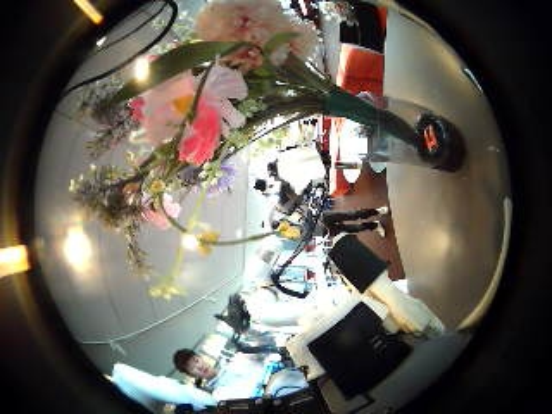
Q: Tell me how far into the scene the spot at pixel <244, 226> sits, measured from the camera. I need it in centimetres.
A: 326.5
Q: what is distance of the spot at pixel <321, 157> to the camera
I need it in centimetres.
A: 29.8
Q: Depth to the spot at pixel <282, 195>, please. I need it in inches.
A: 12.3
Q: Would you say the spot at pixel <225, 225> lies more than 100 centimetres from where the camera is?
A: Yep
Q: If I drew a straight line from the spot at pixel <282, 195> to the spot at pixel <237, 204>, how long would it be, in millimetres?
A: 2756
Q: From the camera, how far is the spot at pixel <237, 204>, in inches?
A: 115.9
